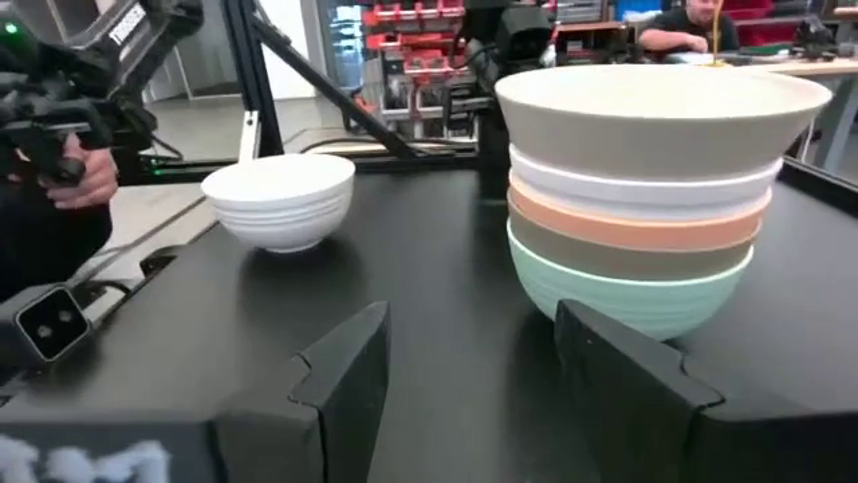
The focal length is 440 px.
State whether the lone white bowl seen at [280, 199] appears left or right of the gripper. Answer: Left
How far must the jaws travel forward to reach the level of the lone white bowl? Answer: 27.4 centimetres
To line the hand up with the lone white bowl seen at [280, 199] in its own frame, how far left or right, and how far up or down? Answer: 14.2 centimetres to the left; 4.1 centimetres down
